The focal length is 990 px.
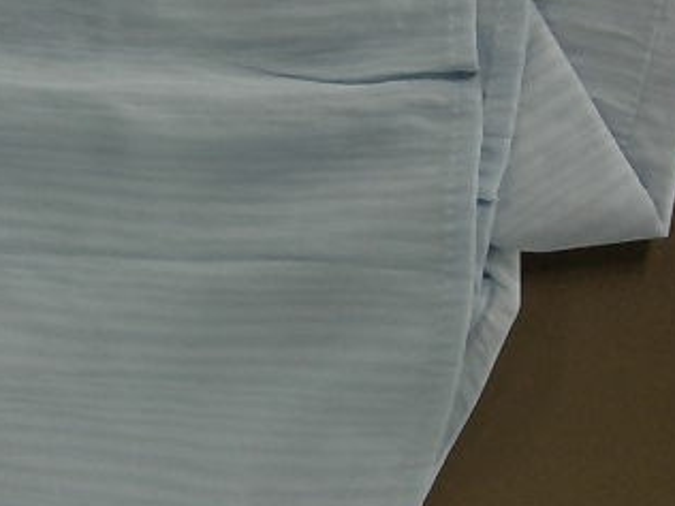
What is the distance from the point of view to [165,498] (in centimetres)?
26.5

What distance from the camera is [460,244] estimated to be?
25.2 cm

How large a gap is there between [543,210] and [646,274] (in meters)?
0.032

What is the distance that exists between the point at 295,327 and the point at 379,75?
7.0 cm

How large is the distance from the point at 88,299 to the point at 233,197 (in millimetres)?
47

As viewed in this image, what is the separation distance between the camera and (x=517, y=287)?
10.17 inches

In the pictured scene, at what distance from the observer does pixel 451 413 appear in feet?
0.853

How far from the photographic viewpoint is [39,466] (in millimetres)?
267

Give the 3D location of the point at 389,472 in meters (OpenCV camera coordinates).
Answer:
(0.013, 0.056, 0.260)

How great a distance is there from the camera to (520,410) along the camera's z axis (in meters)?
0.260

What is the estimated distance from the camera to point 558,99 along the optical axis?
0.832 feet

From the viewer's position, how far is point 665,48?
25.3cm

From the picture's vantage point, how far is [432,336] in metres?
0.256

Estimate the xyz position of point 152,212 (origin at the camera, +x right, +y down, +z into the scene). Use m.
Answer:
(-0.049, -0.011, 0.262)

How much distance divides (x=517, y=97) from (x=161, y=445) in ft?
0.428

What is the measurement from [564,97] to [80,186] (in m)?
0.130

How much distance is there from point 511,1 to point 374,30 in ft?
0.120

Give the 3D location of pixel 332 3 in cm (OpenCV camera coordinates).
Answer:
(-0.1, -6.7, 26.0)
